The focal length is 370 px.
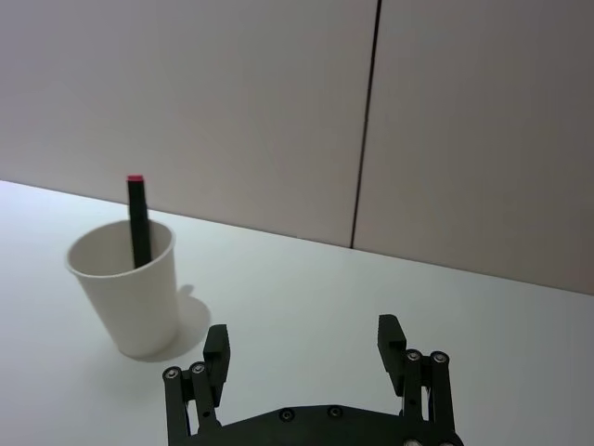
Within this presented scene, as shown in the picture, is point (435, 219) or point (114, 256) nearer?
point (114, 256)

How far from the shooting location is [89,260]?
0.328 m

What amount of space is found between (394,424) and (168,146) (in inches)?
19.32

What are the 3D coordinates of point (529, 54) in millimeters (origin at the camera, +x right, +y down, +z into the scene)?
(209, -150, 321)

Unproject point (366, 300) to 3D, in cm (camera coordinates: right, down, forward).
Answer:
(8.3, 8.9, 42.2)

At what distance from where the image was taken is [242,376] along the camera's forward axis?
34.3 cm

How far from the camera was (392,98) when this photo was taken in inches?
15.07

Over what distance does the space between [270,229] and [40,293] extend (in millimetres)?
294

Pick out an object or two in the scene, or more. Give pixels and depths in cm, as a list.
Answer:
- holder (130, 299): 30.4 cm

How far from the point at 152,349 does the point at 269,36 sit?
0.345 m

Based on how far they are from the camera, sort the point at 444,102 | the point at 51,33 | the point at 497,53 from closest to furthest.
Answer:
1. the point at 497,53
2. the point at 444,102
3. the point at 51,33

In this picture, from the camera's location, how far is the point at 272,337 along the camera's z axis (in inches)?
14.92

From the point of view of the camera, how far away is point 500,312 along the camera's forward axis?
407 millimetres

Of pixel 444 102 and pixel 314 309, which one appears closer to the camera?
pixel 444 102

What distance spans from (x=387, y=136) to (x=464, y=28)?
12.2 cm

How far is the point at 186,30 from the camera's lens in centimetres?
42.1

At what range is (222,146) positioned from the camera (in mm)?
487

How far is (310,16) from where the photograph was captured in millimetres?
368
